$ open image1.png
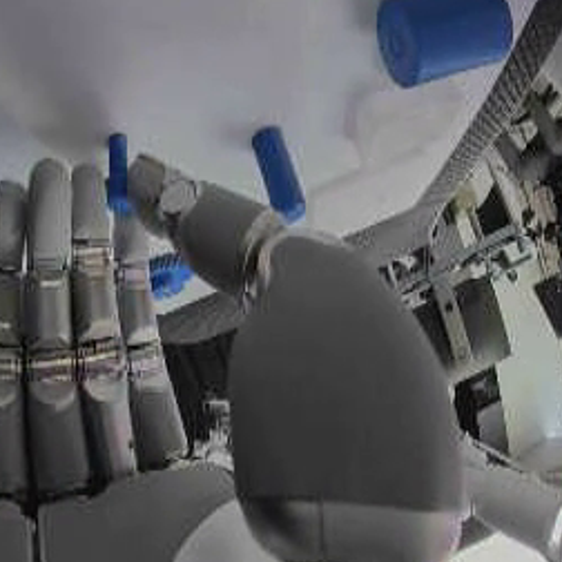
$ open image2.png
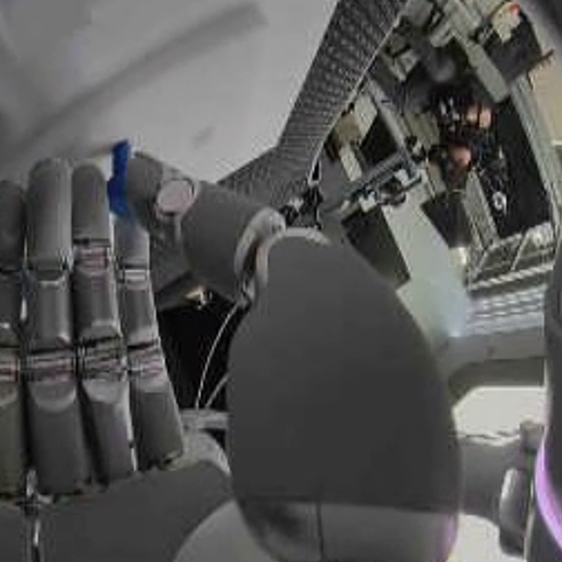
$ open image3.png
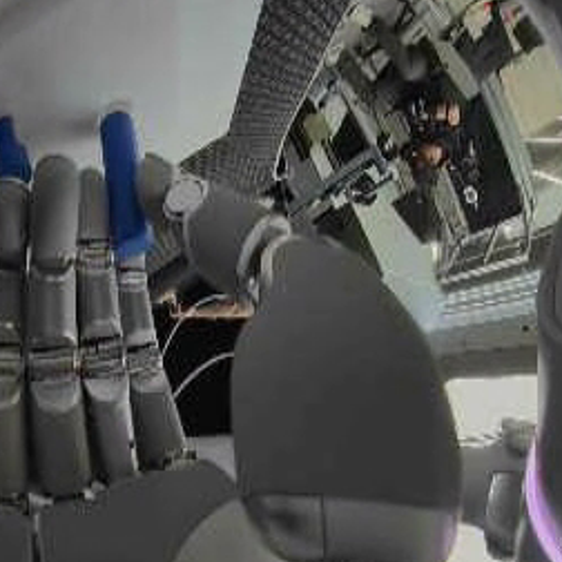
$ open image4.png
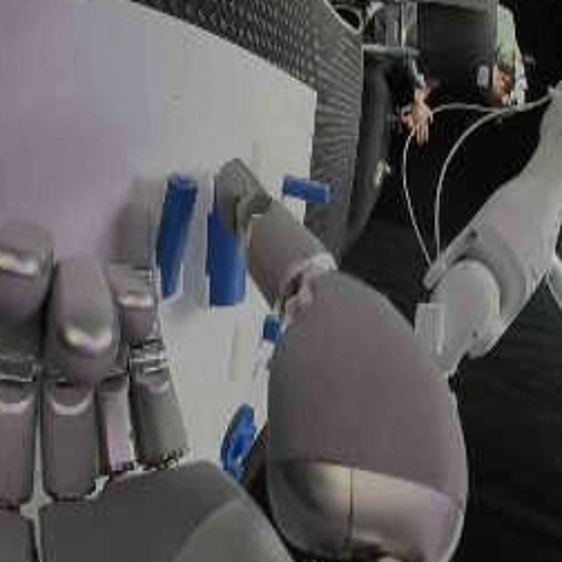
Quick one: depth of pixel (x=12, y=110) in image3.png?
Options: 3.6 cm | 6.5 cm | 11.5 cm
6.5 cm
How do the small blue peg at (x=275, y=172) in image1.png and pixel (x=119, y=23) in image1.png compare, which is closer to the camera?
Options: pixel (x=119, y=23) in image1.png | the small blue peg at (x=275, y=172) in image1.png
pixel (x=119, y=23) in image1.png
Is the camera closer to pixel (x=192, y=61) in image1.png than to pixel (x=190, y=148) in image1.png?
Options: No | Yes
Yes
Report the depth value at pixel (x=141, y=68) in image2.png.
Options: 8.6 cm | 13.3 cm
8.6 cm
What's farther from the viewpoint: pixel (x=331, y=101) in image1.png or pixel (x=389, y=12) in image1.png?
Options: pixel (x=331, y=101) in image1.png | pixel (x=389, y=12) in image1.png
pixel (x=331, y=101) in image1.png
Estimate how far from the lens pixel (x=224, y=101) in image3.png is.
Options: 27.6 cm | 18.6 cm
18.6 cm
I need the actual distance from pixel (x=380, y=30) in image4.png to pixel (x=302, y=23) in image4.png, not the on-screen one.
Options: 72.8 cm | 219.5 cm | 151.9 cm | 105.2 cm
151.9 cm
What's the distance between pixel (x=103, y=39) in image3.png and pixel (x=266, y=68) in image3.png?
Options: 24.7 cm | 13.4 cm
13.4 cm
